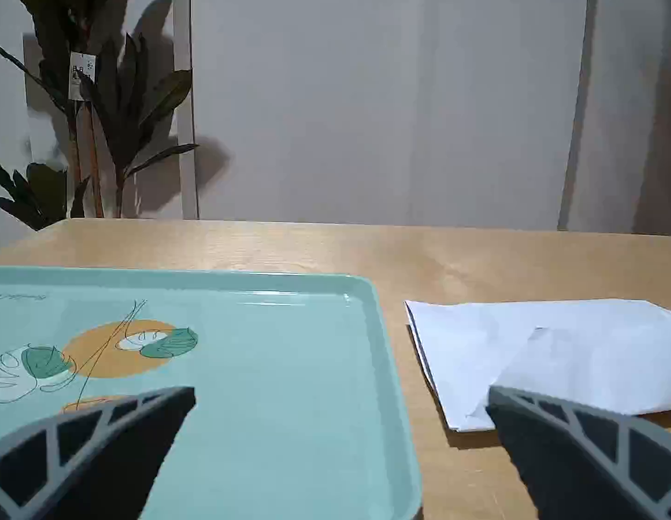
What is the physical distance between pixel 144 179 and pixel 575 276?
4.513ft

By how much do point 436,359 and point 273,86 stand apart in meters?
1.496

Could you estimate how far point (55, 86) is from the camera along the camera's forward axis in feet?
3.763

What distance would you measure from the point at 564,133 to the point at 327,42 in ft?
2.854

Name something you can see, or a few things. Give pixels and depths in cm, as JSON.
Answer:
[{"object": "white envelope", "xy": [598, 348], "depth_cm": 22.1}]

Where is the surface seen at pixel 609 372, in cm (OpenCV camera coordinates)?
(13.9, 5.7, 21.4)

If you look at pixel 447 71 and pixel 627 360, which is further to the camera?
pixel 447 71

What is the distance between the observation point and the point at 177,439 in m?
0.199

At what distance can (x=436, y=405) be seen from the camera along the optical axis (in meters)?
0.230

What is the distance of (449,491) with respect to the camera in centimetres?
17.6

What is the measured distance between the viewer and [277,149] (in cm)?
162.1

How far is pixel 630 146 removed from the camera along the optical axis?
1.696m

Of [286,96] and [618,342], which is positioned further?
[286,96]

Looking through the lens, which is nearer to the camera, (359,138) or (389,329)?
(389,329)

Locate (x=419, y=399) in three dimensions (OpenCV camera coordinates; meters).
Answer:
(0.044, 0.074, 0.234)

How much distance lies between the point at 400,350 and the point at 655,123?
1.975 m

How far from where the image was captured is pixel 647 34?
1.563m

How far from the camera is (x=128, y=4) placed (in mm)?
1268
